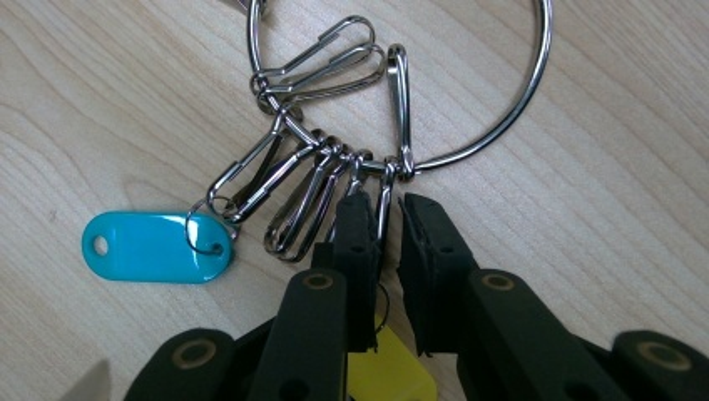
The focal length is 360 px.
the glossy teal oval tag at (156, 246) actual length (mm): 46
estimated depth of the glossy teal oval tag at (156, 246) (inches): 4.2
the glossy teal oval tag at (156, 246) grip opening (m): 0.021
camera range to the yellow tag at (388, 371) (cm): 11.0
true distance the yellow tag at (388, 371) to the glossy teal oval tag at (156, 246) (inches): 3.1
